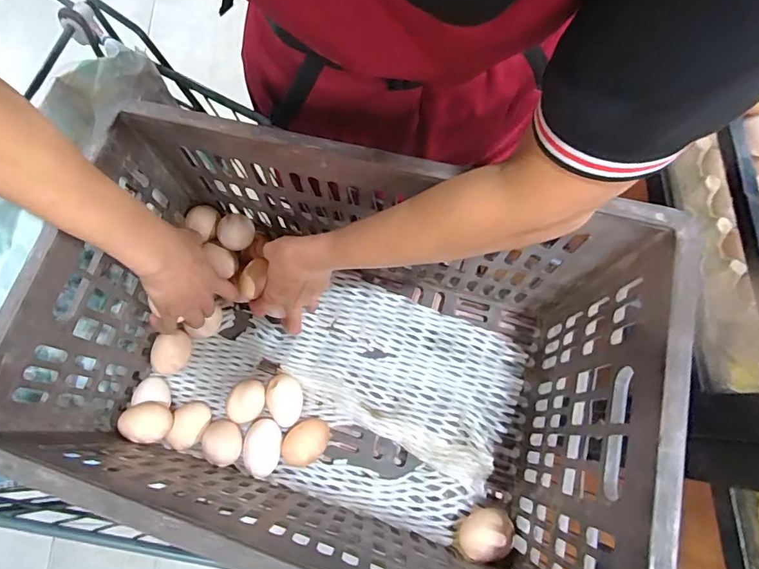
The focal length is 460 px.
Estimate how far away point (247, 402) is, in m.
0.501
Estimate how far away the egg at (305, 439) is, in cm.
49.7
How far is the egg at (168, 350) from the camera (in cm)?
54.7
